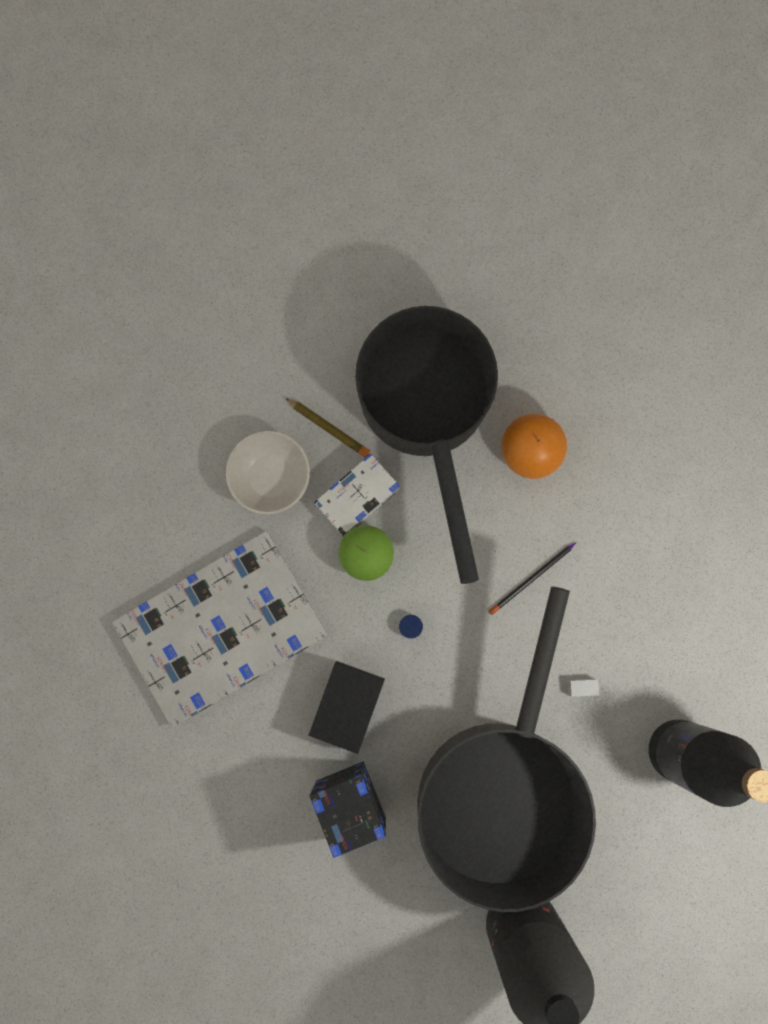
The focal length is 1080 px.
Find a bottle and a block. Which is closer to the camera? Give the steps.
Bottle: pixel (708, 763), depth ≈ 112.6 cm
Block: pixel (583, 687), depth ≈ 131.7 cm
Comparison: 112.6 < 131.7
Answer: bottle
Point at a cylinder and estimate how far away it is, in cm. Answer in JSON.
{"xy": [411, 626], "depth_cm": 133.1}
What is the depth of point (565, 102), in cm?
142.3
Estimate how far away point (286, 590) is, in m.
1.342
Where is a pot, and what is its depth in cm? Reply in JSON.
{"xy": [429, 397], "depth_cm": 137.8}
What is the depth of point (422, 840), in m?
1.212
